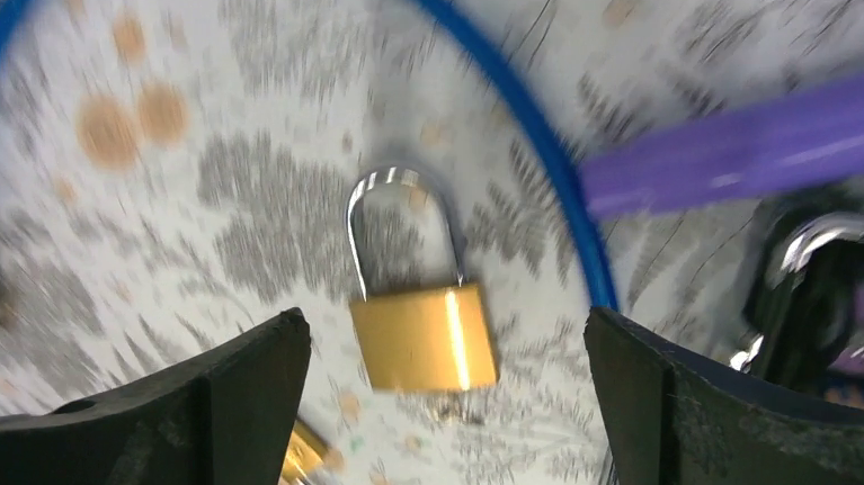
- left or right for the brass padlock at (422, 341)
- Left
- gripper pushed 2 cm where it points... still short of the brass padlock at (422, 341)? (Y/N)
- Y
